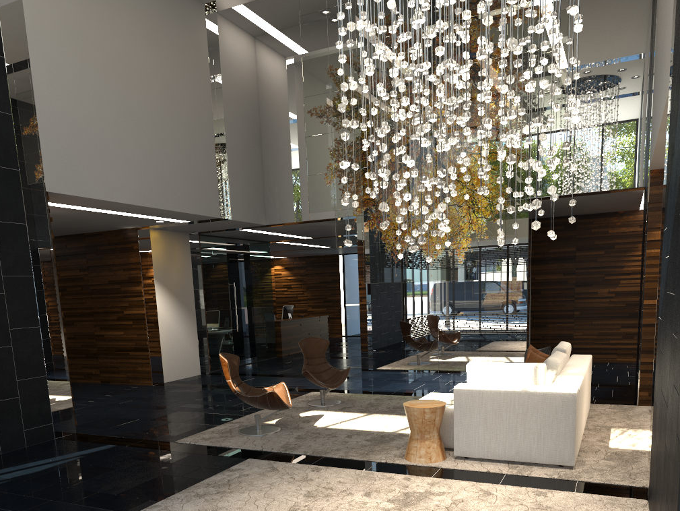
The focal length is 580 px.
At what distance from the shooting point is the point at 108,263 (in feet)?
35.5

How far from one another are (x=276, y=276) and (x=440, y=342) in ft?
40.3

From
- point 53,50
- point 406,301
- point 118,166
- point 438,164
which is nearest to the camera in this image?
point 53,50

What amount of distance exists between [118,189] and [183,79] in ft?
7.49

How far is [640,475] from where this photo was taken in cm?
437

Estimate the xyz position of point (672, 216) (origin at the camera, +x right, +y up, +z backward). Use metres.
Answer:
(1.78, 0.20, -3.25)

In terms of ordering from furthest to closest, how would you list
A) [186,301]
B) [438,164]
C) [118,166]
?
[186,301]
[438,164]
[118,166]

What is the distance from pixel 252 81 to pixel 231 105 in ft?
2.84

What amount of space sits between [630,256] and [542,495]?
8205 millimetres

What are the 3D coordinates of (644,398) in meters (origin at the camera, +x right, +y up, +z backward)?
(3.78, -1.73, -6.97)

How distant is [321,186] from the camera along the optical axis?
31.3ft

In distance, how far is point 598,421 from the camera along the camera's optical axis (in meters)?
6.25

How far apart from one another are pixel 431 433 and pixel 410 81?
5.58 metres

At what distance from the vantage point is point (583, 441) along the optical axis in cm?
546

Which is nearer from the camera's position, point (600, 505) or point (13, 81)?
point (600, 505)

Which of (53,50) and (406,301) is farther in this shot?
(406,301)

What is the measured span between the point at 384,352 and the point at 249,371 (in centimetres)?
331

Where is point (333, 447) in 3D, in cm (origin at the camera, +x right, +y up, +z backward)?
(-6, -189, -557)

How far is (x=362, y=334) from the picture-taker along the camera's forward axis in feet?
33.2

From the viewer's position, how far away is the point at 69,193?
720 centimetres

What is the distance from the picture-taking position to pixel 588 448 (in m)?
5.19

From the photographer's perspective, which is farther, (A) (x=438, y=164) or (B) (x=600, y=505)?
(A) (x=438, y=164)

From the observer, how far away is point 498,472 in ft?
15.1
